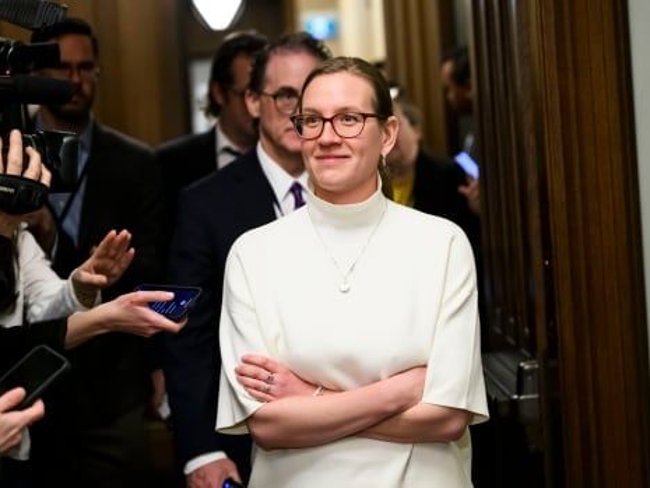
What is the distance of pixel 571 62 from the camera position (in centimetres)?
229

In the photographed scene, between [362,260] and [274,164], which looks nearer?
[362,260]

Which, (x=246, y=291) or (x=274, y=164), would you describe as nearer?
(x=246, y=291)

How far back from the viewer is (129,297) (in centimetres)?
203

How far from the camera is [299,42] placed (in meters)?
2.60

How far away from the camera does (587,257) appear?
2.31 metres

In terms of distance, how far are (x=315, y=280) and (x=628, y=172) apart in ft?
2.39

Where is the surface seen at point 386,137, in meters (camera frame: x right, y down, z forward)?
(0.11, -0.19, 2.10)

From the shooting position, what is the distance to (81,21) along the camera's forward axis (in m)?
3.05

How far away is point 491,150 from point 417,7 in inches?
84.7

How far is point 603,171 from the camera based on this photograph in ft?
7.52

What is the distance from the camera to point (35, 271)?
234 cm

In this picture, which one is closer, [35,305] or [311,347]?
[311,347]

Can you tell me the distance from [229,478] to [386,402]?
50 centimetres

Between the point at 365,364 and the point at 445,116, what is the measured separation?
3.41 meters

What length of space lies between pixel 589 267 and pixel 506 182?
72 cm

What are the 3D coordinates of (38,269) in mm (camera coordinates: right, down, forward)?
(-590, 52, 2345)

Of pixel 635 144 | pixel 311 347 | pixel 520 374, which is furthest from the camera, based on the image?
pixel 520 374

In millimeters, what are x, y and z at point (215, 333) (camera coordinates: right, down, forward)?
(-231, 189, 2417)

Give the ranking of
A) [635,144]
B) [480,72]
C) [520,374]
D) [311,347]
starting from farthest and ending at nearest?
[480,72]
[520,374]
[635,144]
[311,347]

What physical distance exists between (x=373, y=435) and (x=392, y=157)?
5.56 feet

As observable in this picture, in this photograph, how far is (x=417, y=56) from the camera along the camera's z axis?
5182 mm

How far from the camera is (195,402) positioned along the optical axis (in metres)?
2.37
